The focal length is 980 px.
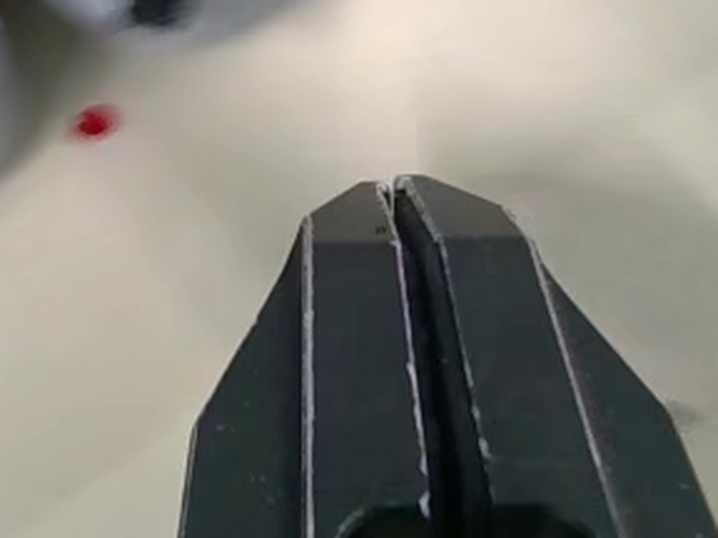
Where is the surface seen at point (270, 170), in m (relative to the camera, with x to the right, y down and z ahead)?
(-0.011, -0.012, 0.117)

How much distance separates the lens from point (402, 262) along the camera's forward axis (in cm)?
7.6

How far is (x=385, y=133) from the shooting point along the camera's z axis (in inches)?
4.64

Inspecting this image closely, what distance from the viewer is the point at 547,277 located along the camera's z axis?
7.4 cm

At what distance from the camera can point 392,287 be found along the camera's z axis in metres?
0.073

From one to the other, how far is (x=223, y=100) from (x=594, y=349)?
0.066 meters

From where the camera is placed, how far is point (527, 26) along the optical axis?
0.393 feet

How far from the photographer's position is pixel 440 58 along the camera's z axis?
0.120m

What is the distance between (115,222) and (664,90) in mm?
68

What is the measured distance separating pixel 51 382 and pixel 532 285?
6.4 cm

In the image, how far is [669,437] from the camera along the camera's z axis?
0.065 m

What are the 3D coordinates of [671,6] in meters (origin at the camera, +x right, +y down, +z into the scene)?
(0.038, -0.033, 0.120)

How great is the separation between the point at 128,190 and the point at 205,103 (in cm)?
1.4

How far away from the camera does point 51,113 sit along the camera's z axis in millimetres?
121

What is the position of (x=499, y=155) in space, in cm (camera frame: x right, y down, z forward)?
(1.7, -1.4, 11.7)

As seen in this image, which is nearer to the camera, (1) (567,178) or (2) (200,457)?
(2) (200,457)

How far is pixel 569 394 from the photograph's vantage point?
0.065 metres

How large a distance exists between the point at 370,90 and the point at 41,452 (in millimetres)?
57
